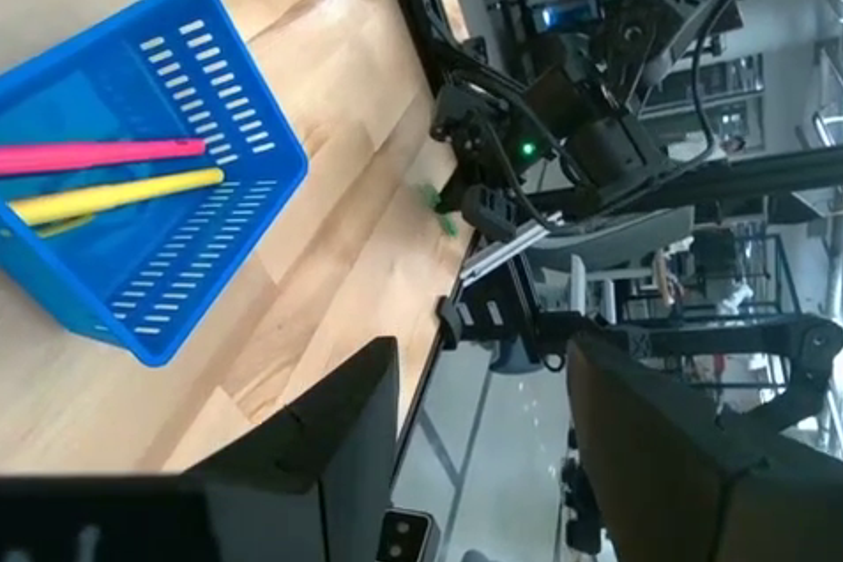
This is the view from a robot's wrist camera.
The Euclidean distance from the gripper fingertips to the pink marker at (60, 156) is 22 centimetres.
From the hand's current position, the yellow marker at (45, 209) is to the left.
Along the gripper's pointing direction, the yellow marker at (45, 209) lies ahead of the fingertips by 13 centimetres.
